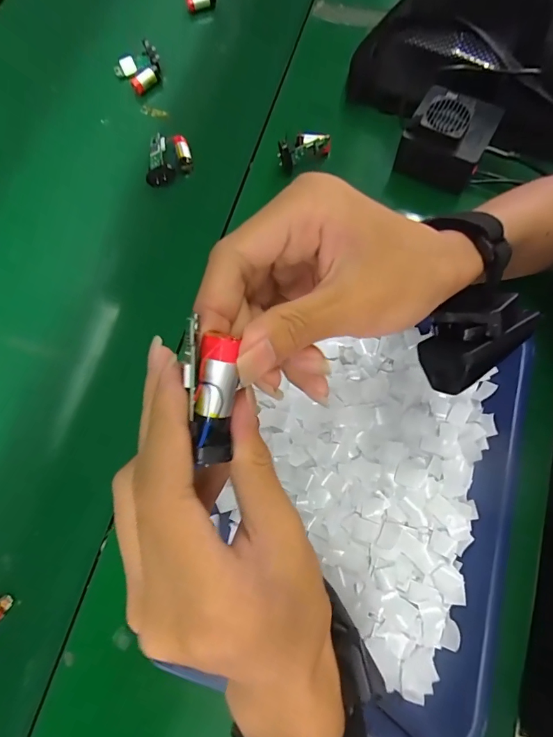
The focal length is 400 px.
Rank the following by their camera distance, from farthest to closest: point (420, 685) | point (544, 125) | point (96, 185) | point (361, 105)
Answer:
point (96, 185)
point (361, 105)
point (544, 125)
point (420, 685)

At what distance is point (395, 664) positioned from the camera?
294 millimetres

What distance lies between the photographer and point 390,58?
1.364 feet

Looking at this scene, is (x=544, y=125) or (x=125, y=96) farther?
(x=125, y=96)

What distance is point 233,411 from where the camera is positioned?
5.82 inches

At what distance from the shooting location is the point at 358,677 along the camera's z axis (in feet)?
0.688

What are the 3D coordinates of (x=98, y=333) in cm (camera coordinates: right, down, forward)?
(-25.9, -5.1, 58.4)

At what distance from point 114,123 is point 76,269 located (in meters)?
0.194

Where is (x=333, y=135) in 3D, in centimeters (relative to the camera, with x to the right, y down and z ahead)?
(7.1, -28.8, 49.5)

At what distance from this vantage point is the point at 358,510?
1.057 ft

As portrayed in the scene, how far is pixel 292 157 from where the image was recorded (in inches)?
16.52

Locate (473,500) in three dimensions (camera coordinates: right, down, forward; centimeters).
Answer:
(15.5, 10.4, 31.5)

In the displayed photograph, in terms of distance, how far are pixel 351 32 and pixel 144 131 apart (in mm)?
285

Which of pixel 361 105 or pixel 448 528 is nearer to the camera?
pixel 448 528

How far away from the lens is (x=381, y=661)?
295 mm

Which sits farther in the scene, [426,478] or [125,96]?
[125,96]

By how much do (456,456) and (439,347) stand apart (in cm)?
14.8

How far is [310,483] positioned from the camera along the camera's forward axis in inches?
13.02

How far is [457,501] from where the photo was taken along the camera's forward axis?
1.044 ft

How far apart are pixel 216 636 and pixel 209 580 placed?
1.5 cm

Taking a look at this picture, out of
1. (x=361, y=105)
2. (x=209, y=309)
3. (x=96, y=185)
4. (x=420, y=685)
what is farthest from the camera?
(x=96, y=185)

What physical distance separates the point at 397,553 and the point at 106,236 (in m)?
0.507

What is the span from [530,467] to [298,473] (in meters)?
0.175
